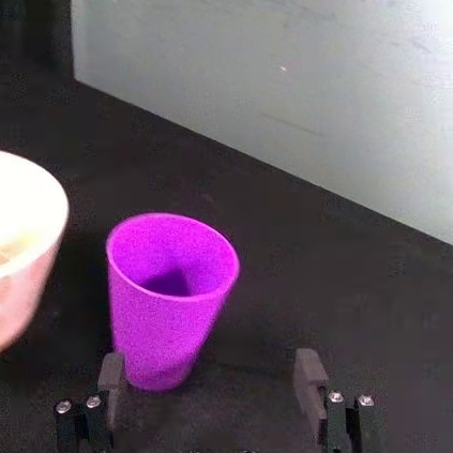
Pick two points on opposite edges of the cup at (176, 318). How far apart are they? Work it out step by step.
Physical size ≈ 10.0 cm
Opposite edges: (170, 214), (181, 383)
Size in pixels = √((181 - 170)² + (383 - 214)²) = 169 px
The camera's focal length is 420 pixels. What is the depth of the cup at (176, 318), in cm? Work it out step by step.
Distance = focal length · physical size / size in pixels = 420 · 10.0 / 169 = 24.9 cm
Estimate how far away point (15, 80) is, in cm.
58.1
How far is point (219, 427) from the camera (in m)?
0.234
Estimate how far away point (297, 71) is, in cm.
73.0
